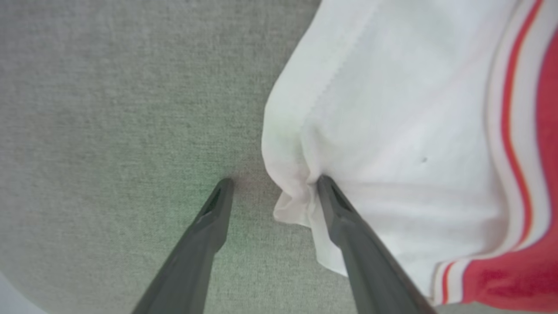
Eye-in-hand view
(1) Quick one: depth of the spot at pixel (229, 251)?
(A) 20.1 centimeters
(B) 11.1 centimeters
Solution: B
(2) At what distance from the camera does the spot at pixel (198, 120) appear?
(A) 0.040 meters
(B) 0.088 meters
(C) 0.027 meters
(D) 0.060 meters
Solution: B
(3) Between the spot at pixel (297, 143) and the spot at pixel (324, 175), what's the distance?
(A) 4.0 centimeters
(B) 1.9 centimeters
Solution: B
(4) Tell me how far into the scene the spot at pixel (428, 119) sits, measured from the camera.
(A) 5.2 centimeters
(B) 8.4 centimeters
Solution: B
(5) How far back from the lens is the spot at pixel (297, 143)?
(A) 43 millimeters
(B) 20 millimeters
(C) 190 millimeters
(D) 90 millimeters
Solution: D
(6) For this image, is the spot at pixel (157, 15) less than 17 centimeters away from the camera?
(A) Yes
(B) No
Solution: A
